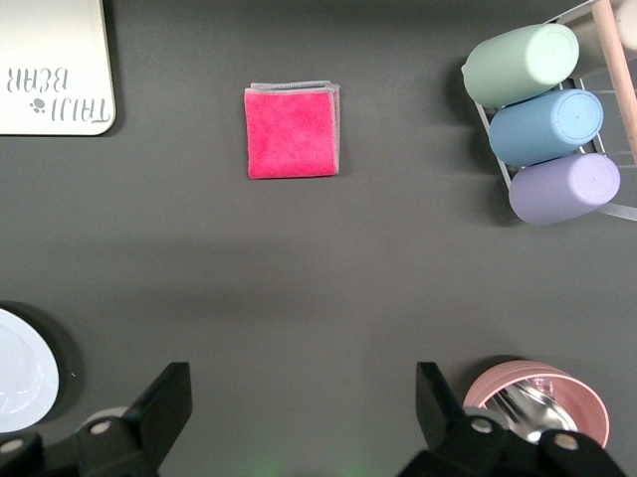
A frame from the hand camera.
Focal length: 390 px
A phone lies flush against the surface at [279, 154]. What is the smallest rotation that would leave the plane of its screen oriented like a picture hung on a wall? About 89°.
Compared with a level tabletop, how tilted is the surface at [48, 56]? About 0°.
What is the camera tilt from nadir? About 14°.
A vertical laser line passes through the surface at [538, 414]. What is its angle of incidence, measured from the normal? About 13°.
